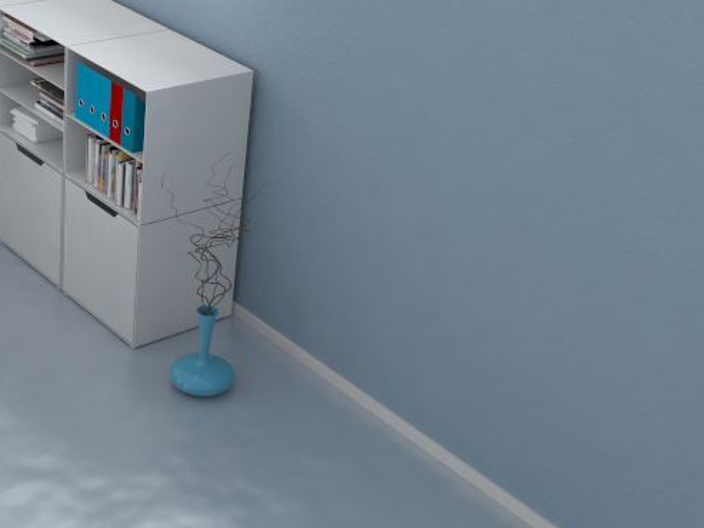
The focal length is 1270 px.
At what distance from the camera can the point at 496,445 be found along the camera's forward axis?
15.2ft

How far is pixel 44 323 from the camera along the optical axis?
5332mm

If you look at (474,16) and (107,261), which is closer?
(474,16)

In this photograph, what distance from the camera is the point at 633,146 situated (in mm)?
3879

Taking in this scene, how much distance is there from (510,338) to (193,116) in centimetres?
151

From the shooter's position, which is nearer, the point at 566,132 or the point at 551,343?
the point at 566,132

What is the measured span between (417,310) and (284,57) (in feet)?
3.67

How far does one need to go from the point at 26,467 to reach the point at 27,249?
1.51 metres

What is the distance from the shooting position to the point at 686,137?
3741 millimetres

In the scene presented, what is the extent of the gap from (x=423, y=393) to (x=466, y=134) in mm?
1055

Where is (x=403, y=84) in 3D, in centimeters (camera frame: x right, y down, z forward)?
(18, -64, 451)

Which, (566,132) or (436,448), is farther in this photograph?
(436,448)

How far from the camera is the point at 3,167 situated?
225 inches

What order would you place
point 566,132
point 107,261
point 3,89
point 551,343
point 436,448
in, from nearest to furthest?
1. point 566,132
2. point 551,343
3. point 436,448
4. point 107,261
5. point 3,89

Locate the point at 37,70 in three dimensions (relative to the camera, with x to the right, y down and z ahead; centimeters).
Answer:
(-134, -83, 531)

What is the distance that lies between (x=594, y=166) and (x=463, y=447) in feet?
4.22

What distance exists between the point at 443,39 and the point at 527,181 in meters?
0.57

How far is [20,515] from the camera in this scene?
4.25 meters

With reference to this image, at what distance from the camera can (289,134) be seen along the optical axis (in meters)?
5.04

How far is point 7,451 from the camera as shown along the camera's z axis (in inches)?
179

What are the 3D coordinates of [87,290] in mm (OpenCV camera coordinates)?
(-1140, 115, 5407)

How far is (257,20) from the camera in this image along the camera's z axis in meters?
5.01

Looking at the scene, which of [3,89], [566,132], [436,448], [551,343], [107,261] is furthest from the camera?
[3,89]
